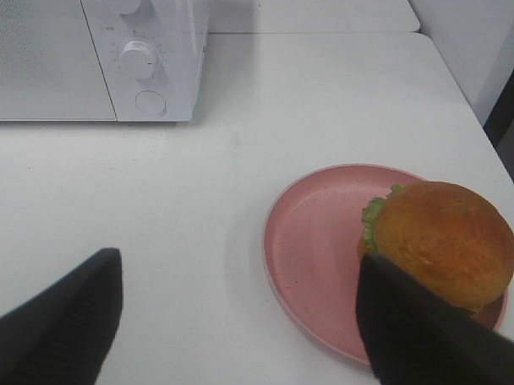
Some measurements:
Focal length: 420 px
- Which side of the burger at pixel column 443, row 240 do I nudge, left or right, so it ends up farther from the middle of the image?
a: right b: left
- b: left
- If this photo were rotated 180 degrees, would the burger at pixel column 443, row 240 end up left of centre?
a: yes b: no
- a: yes
